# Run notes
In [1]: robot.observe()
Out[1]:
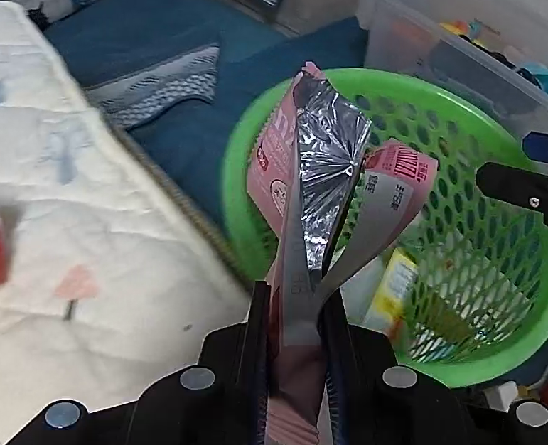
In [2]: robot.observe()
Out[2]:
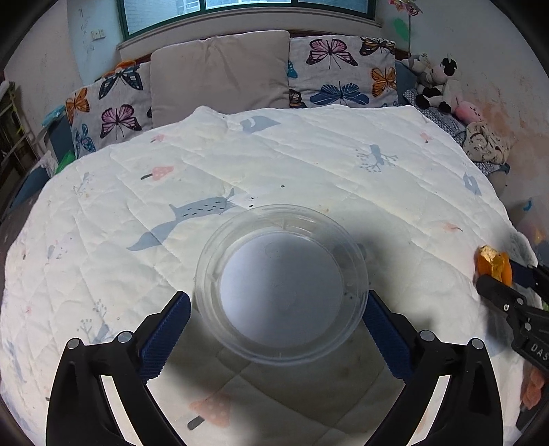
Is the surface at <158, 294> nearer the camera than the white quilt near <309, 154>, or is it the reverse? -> The surface at <158, 294>.
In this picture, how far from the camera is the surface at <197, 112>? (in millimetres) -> 248 mm.
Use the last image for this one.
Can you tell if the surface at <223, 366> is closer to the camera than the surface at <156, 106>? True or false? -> True.
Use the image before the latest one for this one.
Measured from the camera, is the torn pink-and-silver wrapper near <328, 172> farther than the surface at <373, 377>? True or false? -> True.
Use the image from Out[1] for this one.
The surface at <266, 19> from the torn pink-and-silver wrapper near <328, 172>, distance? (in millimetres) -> 946 mm.
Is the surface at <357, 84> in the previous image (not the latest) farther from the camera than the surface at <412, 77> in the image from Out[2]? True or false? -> False.
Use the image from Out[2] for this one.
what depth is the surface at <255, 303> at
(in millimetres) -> 119 mm.
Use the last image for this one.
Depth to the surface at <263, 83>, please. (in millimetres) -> 670 mm.
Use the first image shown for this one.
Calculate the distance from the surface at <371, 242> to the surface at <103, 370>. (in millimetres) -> 166 mm.
